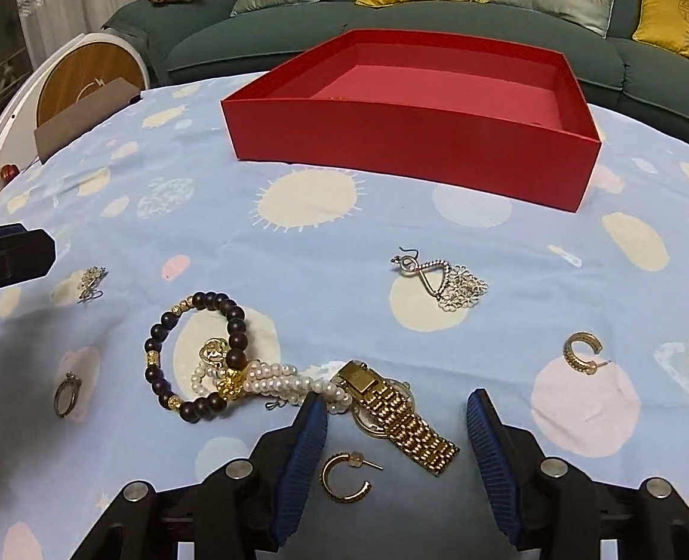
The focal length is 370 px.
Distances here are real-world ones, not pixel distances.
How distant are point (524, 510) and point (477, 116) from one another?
0.176 meters

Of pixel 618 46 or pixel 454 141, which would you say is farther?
pixel 618 46

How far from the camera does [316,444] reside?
0.343 ft

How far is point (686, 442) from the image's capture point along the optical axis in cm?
8.7

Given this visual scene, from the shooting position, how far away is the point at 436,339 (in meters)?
0.140

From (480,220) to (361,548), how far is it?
0.535 ft

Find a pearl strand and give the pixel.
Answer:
(275,381)

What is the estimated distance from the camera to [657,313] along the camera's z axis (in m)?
0.128

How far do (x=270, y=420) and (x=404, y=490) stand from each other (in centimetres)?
5.4

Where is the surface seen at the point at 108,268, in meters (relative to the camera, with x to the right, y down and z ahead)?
(-0.154, -0.010, 0.203)

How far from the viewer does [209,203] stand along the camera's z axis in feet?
0.751

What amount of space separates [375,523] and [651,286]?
0.561ft

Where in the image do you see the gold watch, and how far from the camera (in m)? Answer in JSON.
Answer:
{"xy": [403, 420], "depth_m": 0.116}

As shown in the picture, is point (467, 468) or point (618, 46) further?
point (618, 46)

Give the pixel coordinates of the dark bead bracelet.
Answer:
(197,357)

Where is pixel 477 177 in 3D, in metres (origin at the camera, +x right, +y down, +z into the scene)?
(0.075, -0.060, 0.196)

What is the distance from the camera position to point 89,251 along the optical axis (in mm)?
222

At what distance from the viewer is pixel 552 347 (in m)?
0.129

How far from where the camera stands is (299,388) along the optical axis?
0.421 feet

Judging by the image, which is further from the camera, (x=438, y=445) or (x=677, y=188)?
(x=677, y=188)

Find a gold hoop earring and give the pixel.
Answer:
(345,476)
